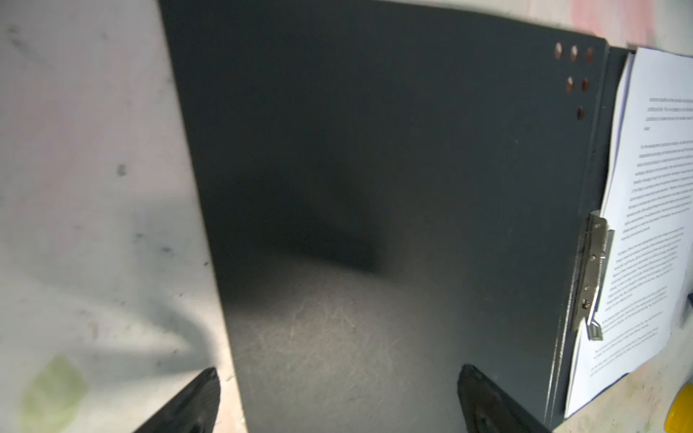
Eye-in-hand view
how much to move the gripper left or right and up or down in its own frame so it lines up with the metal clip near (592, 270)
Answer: right by 0.208 m, then down by 0.023 m
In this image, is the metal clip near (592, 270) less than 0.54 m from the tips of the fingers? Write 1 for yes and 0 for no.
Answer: 1
